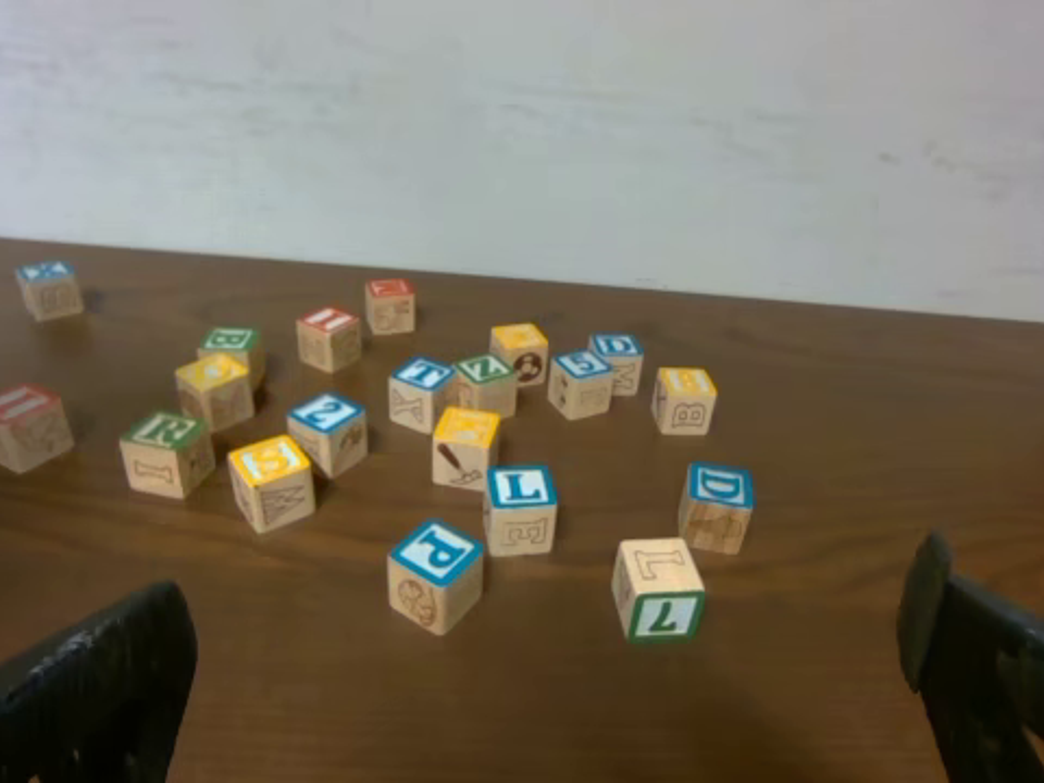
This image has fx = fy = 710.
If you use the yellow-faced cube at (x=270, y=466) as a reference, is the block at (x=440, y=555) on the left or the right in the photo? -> Right.
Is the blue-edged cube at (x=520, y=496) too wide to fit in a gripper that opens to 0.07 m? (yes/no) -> No.
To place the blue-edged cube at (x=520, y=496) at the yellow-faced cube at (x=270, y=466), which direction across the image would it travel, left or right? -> Left.
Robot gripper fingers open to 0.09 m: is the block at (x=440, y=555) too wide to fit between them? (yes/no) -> No.
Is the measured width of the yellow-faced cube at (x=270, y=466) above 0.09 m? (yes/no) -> No.
